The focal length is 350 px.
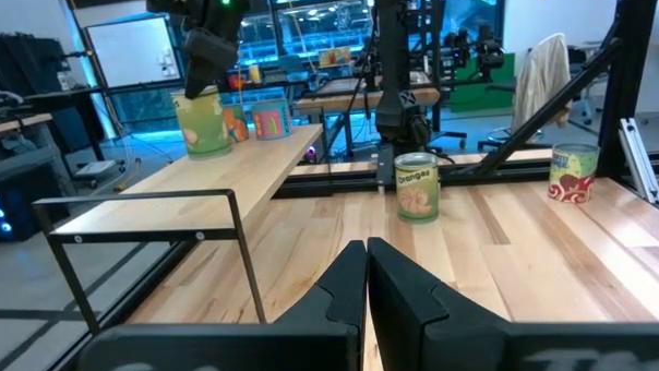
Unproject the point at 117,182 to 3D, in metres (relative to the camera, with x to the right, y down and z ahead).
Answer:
(-2.020, -0.025, 3.349)

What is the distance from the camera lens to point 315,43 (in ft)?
12.194

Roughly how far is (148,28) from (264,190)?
4165 millimetres

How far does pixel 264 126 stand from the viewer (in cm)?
57.9

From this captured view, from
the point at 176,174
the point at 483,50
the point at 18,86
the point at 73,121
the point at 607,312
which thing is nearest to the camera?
the point at 607,312

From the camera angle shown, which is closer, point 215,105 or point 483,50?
point 215,105

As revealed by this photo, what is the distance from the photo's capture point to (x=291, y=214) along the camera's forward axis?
2.147ft

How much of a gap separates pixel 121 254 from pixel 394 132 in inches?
90.65

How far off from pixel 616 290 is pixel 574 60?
3.959 metres

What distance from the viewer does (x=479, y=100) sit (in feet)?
11.990

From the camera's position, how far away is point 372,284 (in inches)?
3.49

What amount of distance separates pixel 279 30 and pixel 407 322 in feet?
13.242

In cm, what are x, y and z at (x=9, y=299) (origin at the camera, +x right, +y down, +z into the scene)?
(-181.4, 64.6, 197.7)

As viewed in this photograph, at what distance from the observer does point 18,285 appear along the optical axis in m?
2.099

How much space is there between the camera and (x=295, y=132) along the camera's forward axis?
0.608m

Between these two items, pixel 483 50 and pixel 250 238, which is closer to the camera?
pixel 250 238

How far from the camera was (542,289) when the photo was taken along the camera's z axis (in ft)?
1.293

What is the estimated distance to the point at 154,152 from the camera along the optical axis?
370.4 centimetres

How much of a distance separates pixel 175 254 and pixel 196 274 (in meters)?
0.064

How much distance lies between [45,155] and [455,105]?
379.2 centimetres

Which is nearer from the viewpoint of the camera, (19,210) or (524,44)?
(19,210)

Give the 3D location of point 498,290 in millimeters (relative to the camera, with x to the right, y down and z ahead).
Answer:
(194, 121, 401)

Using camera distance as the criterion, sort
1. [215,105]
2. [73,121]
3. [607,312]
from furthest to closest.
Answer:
[73,121] → [215,105] → [607,312]
